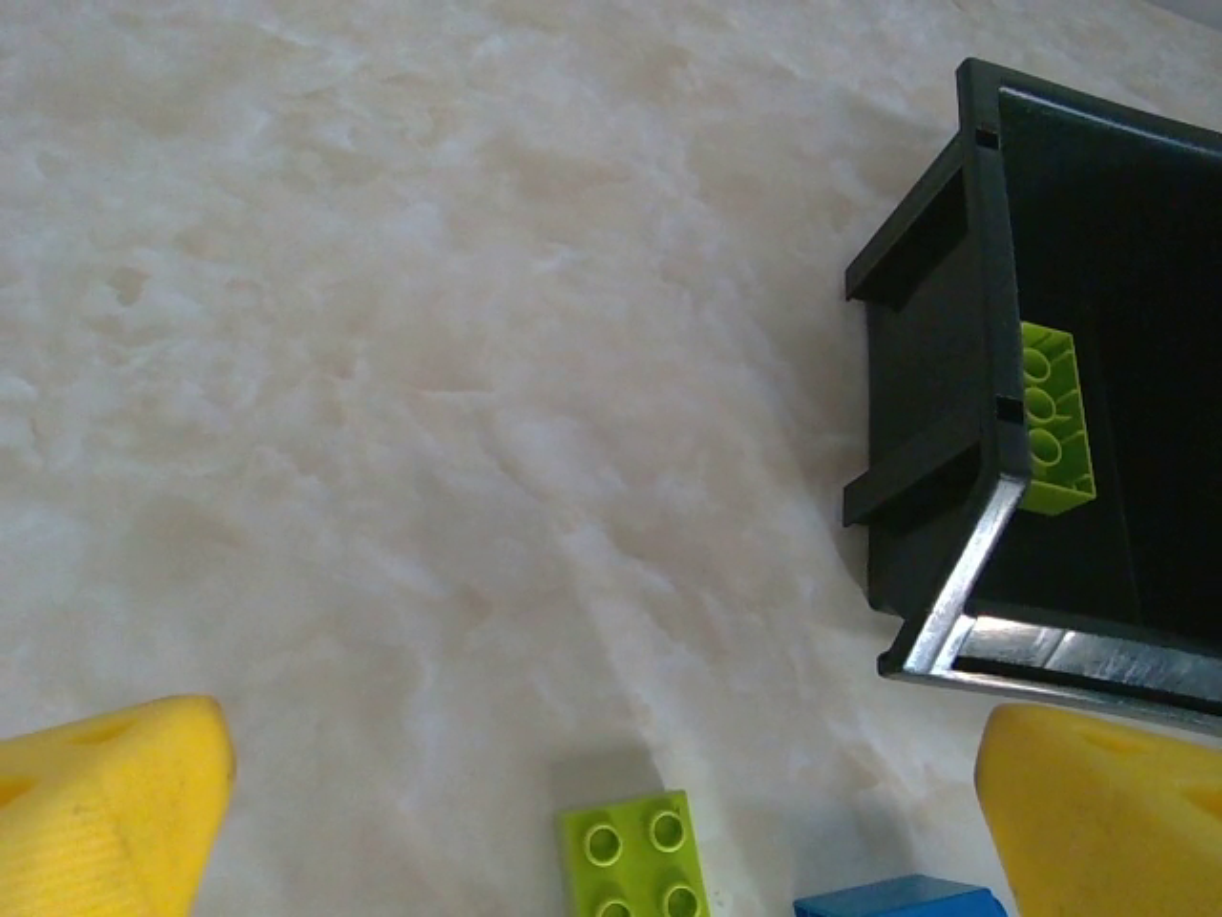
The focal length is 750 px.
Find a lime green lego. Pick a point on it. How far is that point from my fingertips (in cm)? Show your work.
Where the fingertips would meet: pixel (604, 739), depth ≈ 9.4 cm
Lime green lego: pixel (631, 854), depth ≈ 17.7 cm
Forward = object depth − fingertip depth = 17.7 − 9.4 = 8.3 cm
Right of the fingertips ≈ 0.7 cm
Down from the fingertips ≈ 5.8 cm
Distance = √(forward² + right² + down²) = √(8.3² + 0.7² + 5.8²) = 10.1 cm
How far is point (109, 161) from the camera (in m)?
0.25
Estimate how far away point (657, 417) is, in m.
0.25
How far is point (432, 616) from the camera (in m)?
0.21
